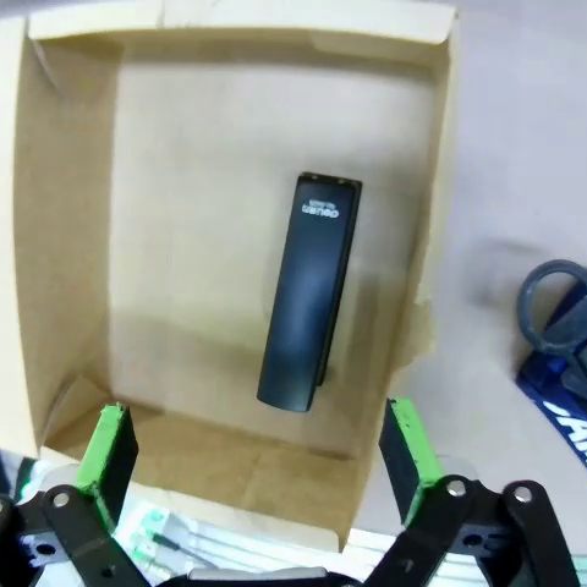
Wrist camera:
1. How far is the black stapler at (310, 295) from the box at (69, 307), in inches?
5.4 inches
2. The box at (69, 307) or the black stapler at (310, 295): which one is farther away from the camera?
The box
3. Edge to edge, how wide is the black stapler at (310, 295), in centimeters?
3.1 centimeters
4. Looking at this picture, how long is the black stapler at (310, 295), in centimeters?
11.9 centimeters
